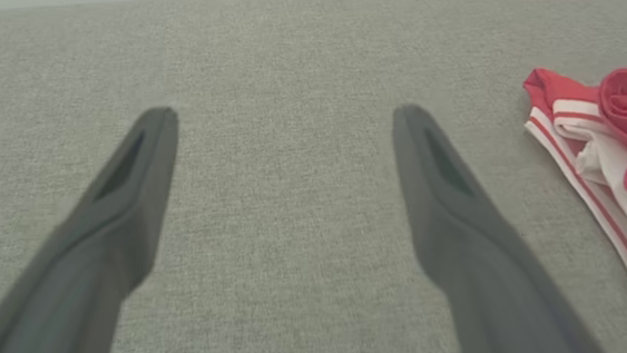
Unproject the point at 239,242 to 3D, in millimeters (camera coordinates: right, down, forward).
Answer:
(-32, 27, 241)

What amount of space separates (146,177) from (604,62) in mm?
344

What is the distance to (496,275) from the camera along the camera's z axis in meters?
0.071

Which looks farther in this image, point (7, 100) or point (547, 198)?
point (7, 100)

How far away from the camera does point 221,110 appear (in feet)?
1.008

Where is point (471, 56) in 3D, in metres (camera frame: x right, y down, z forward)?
(0.104, -0.079, 0.352)

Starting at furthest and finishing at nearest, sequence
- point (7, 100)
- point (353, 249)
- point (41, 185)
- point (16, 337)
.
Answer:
point (7, 100), point (41, 185), point (353, 249), point (16, 337)

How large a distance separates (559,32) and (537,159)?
0.149 metres

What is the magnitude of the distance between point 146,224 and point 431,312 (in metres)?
0.160

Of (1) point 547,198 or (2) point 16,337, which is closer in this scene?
(2) point 16,337

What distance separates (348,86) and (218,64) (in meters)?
0.086

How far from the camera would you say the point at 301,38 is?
1.221 feet

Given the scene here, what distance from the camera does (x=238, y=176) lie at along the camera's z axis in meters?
0.269

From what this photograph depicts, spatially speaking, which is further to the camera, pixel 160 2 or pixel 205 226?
pixel 160 2

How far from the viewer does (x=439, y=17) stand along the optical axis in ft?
1.324

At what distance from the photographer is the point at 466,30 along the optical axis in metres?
0.382

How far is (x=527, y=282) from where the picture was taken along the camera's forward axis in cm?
7.0

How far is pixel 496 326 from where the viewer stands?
68 millimetres

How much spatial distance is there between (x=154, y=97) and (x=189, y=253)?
0.394ft

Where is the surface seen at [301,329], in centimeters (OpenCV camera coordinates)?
(-0.5, 5.6, 21.5)

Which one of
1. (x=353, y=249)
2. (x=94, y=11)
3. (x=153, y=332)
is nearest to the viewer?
(x=153, y=332)

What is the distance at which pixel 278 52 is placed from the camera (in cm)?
35.7

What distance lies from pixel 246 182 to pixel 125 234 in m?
0.187
